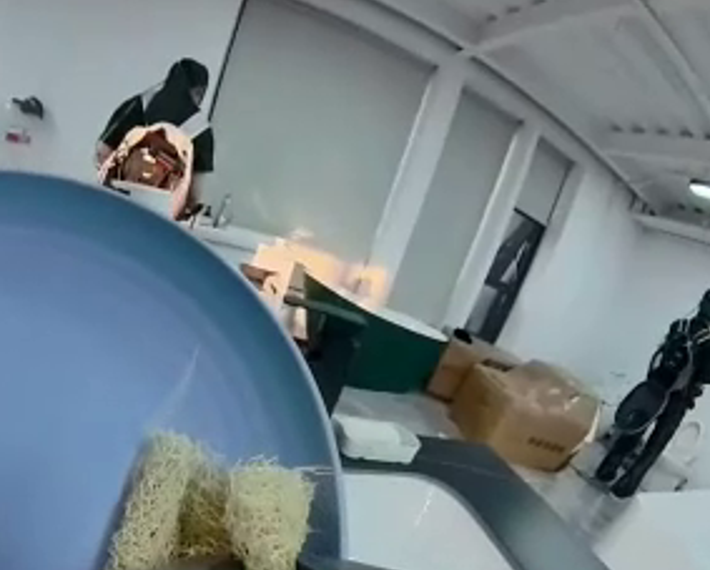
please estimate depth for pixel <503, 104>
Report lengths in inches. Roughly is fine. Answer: I'd say 129 in.
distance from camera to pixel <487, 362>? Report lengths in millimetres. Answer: Close to 2848 mm.
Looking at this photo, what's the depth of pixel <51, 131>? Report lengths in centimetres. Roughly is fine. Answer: Close to 199 cm.
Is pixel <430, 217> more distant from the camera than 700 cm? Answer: No.
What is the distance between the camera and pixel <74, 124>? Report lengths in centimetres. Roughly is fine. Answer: 205 cm from the camera.
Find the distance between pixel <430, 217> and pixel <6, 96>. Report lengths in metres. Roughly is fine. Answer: About 3.29 m, straight-line.
